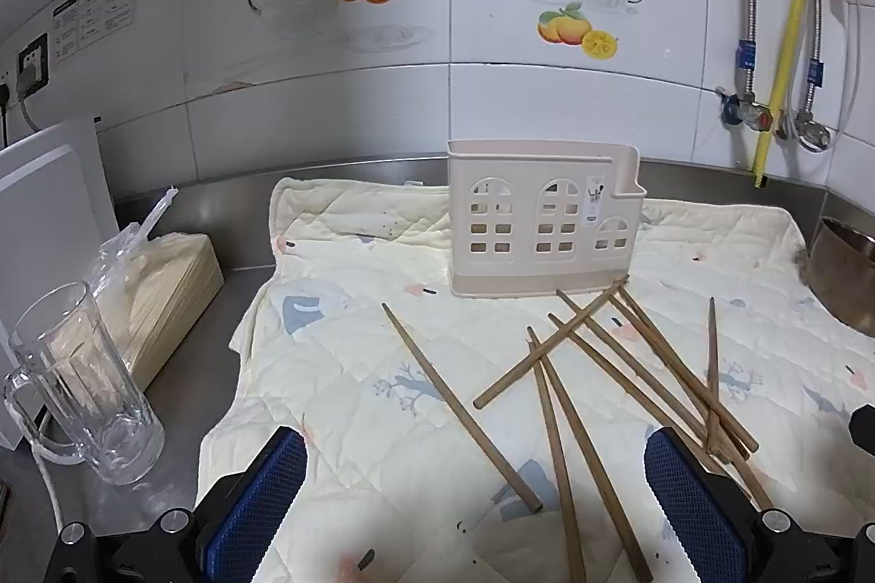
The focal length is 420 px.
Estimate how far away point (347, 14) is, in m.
0.36
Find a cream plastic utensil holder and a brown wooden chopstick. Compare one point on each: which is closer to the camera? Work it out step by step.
Cream plastic utensil holder: at (545, 215), depth ≈ 37.3 cm
Brown wooden chopstick: at (454, 403), depth ≈ 29.6 cm
Depths: 29.6 < 37.3
Closer to the camera: brown wooden chopstick
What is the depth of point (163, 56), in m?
0.34
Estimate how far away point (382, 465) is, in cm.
25.0
